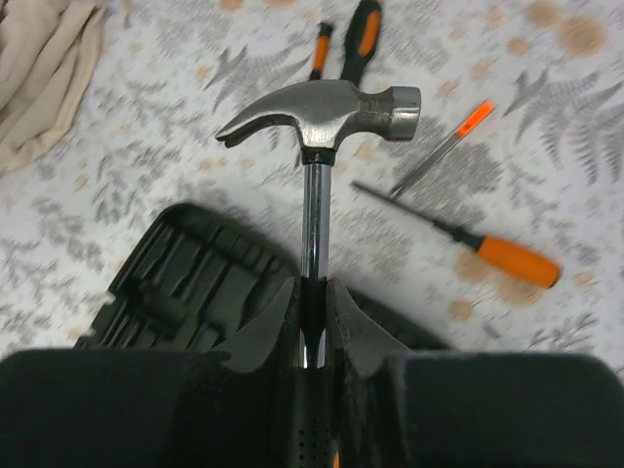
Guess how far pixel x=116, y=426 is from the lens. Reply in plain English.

The picture puts pixel x=116, y=426 at a depth of 30 mm.

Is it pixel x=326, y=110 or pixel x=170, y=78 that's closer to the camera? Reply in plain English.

For pixel x=326, y=110 versus pixel x=170, y=78, closer to the camera is pixel x=326, y=110.

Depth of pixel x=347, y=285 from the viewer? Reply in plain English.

In camera coordinates, pixel x=347, y=285 has a depth of 339 mm.

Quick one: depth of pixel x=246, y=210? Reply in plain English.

By my estimate, pixel x=246, y=210 is 356 mm from the camera.

